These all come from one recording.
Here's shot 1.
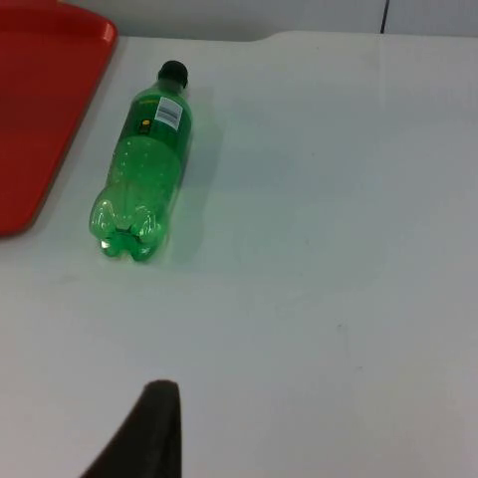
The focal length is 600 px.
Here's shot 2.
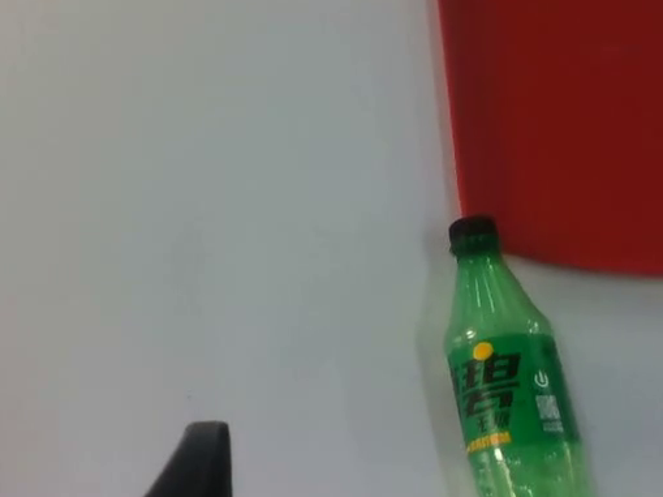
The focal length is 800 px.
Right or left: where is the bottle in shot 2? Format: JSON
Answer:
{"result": "right"}
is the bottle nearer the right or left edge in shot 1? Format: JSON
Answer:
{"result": "left"}
